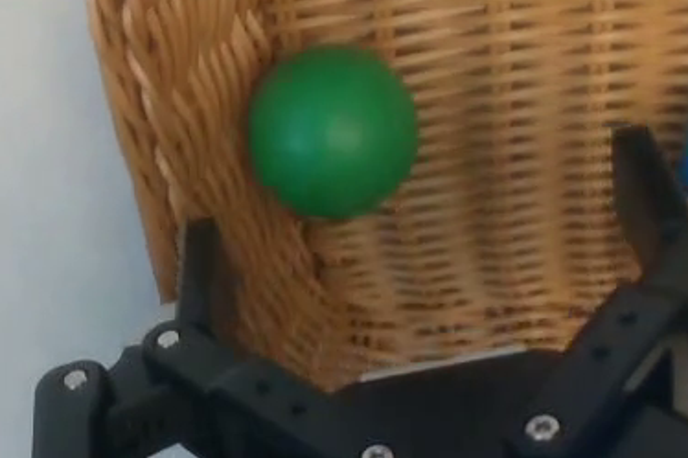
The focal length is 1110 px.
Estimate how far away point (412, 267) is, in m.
0.342
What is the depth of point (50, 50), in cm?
32.5
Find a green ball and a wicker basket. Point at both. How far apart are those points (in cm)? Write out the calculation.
Green ball: at (333, 113), depth ≈ 27.7 cm
Wicker basket: at (541, 19), depth ≈ 29.0 cm
Gap across the image ≈ 6.0 cm
Depth gap = 29.0 - 27.7 = 1.3 cm
Total distance = √(gap across the image² + depth gap²) = √(6.0² + 1.3²) = 6.1 cm
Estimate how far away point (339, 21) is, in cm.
29.4
